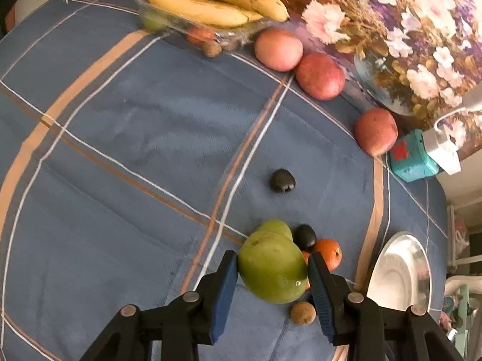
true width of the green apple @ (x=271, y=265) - 42 millimeters
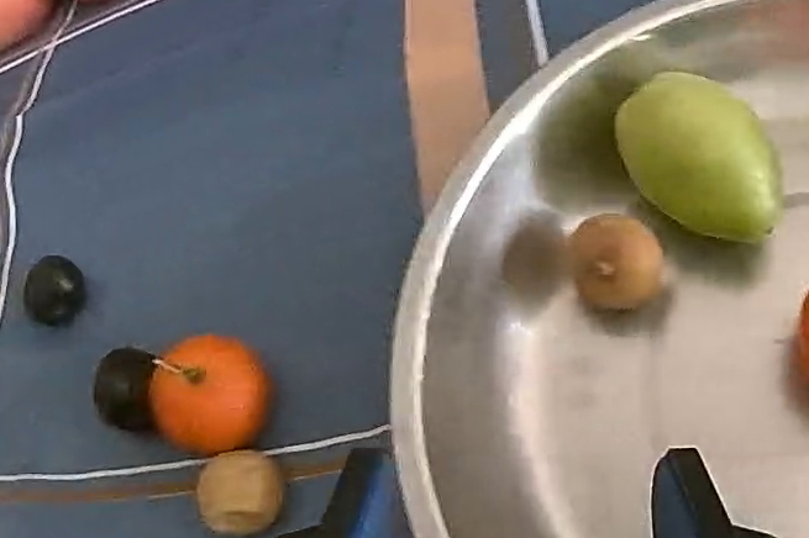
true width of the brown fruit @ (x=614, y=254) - 24 millimeters
